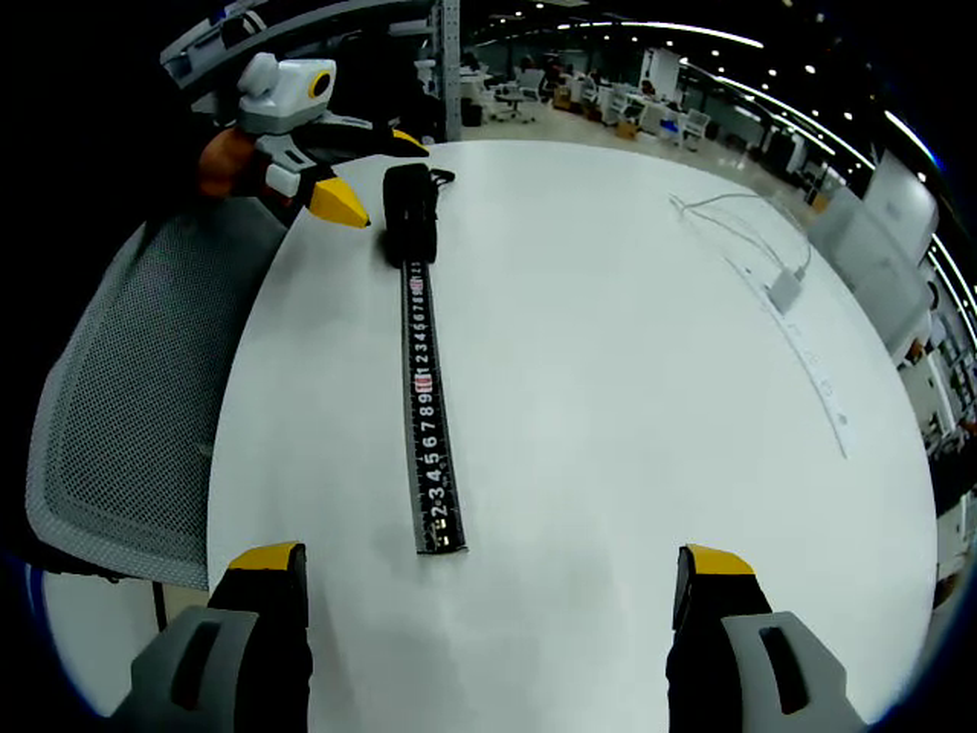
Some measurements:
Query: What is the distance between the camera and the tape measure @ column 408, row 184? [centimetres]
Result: 23.5 centimetres
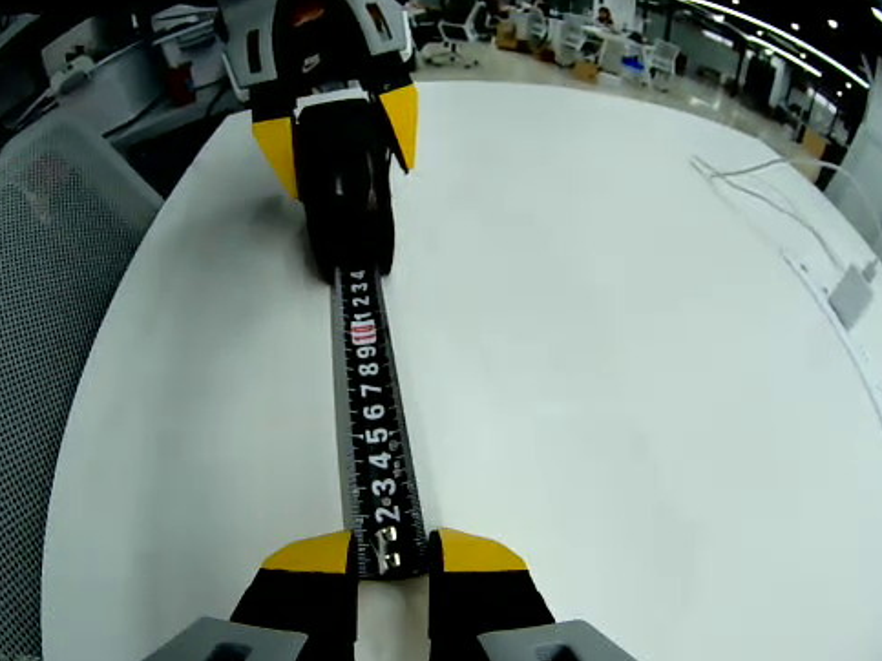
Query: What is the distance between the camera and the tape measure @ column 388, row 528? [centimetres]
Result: 11.6 centimetres
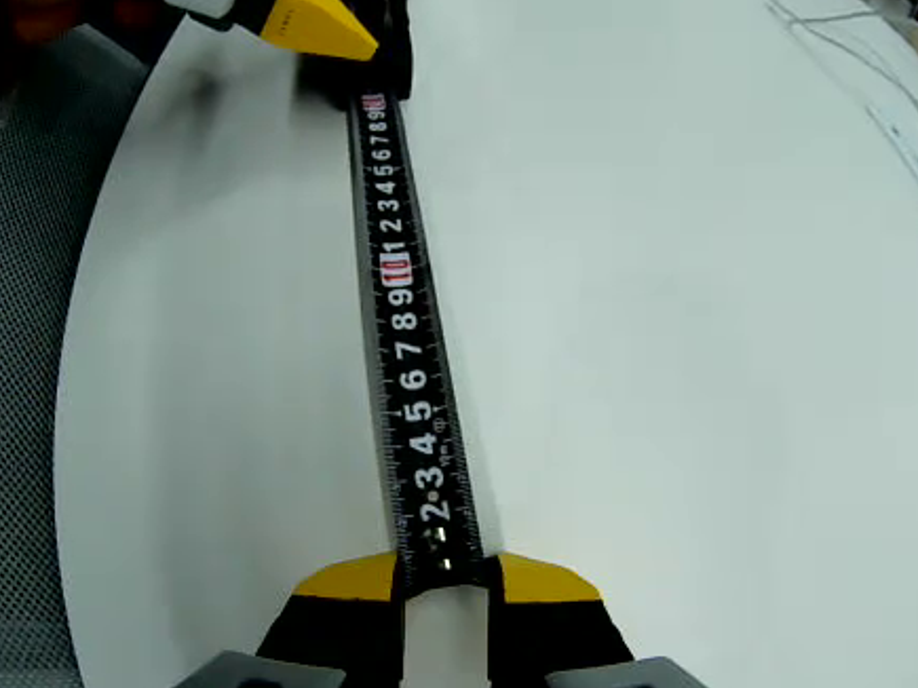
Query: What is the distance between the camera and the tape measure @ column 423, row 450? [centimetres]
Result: 11.5 centimetres
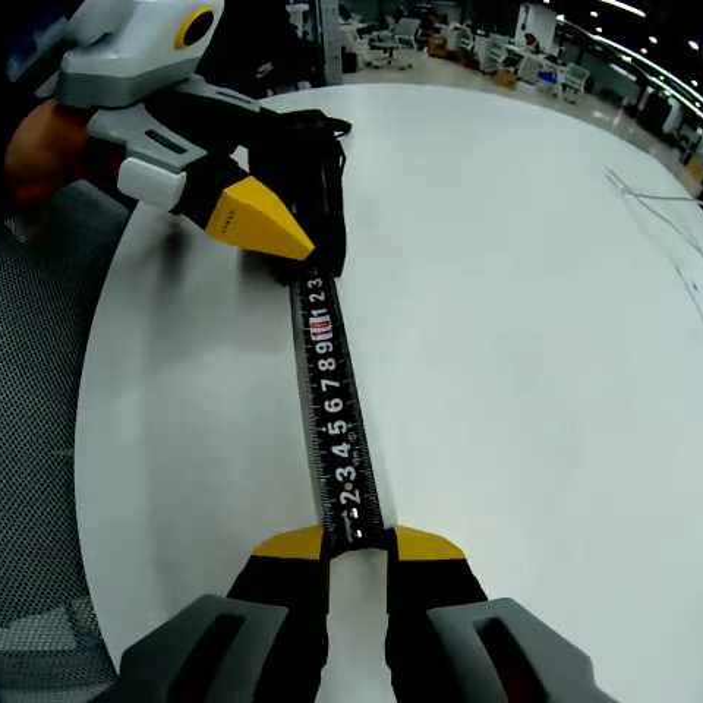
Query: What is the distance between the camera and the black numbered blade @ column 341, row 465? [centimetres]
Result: 11.5 centimetres
